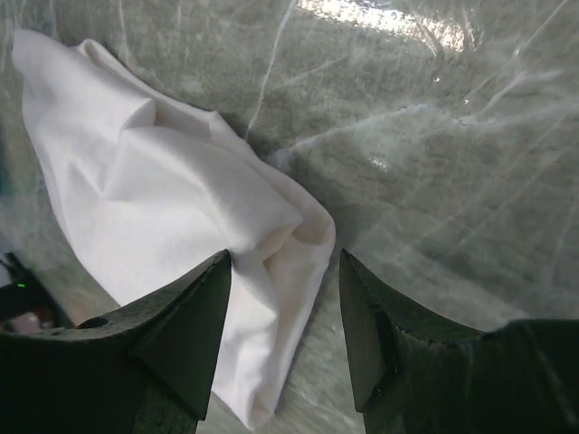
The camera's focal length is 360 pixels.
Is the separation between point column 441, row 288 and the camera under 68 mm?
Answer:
No.
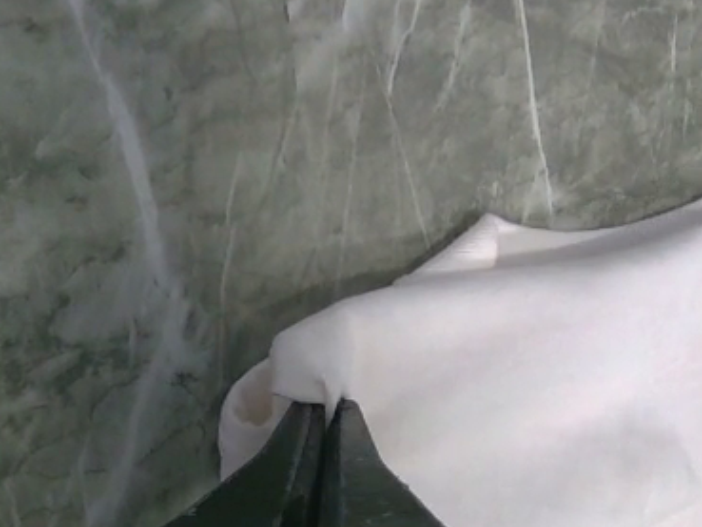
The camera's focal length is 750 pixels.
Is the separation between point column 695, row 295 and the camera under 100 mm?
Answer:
No.
